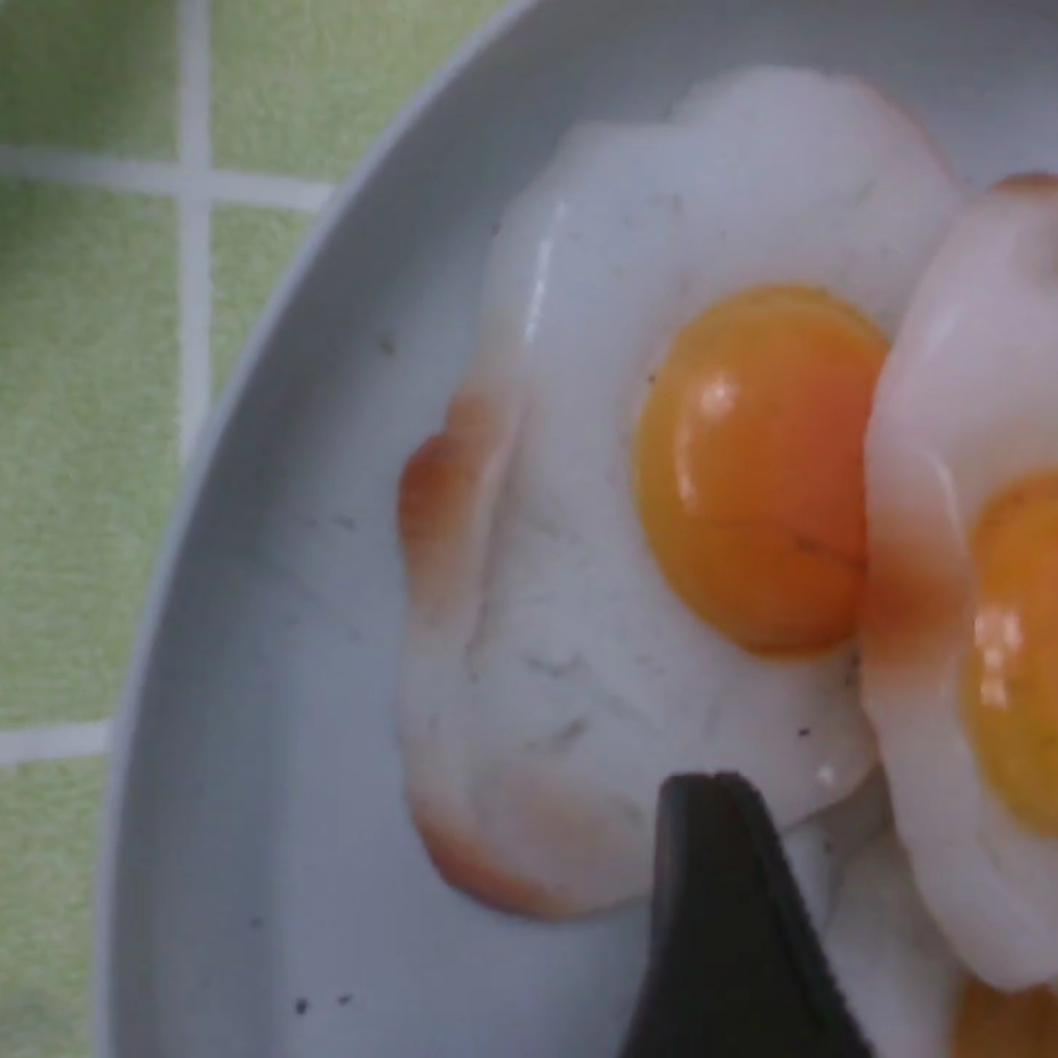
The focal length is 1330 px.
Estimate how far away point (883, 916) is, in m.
0.15
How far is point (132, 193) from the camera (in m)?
0.12
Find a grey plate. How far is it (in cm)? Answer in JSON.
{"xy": [282, 908], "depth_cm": 12.1}
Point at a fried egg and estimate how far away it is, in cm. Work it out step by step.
Location: (635, 534)
Endpoints: (592, 909), (722, 78)
Size in the image = sqrt((722 - 592)**2 + (909 - 78)**2) = 841 px
True size ~ 8.9 cm
Distance from the camera = focal length * true size / size in the image = 1330 * 8.9 / 841 = 14.1 cm
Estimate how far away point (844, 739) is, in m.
0.15
